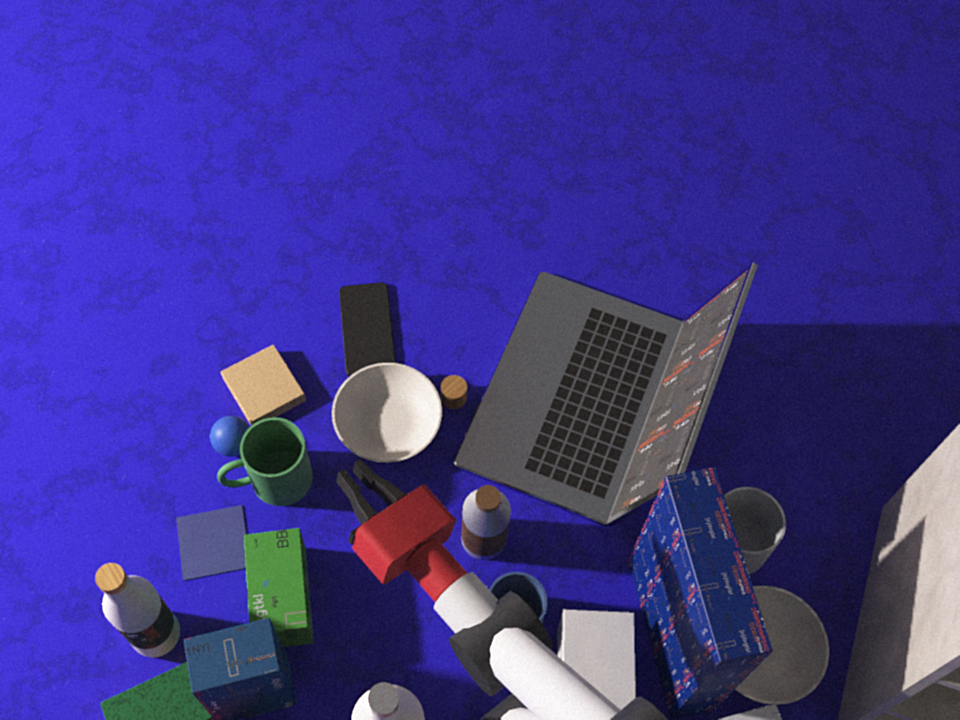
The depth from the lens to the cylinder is 5.3 feet.
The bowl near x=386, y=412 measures 0.5 feet across.
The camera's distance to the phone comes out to 5.5 feet.
